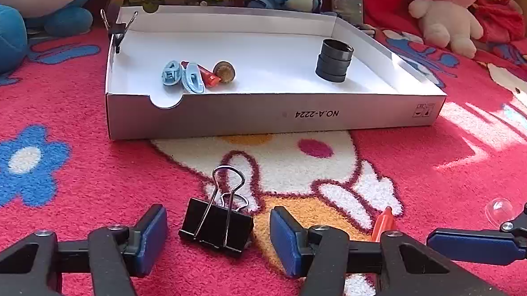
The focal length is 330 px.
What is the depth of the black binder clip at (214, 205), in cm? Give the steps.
Real size ≈ 3.2 cm
Edge pixels: (193, 197), (252, 219)
Size in the image = sqrt((252 - 193)^2 + (219 - 197)^2) = 63 px
Distance = focal length * real size / size in the image = 330 * 3.2 / 63 = 16.8 cm
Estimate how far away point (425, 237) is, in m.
0.170
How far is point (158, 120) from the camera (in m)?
0.210
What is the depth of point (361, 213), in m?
0.182
